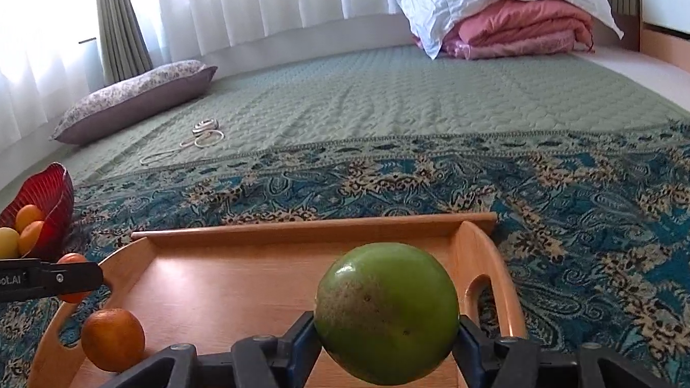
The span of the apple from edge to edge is 4.5 cm.
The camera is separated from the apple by 10.9 cm.
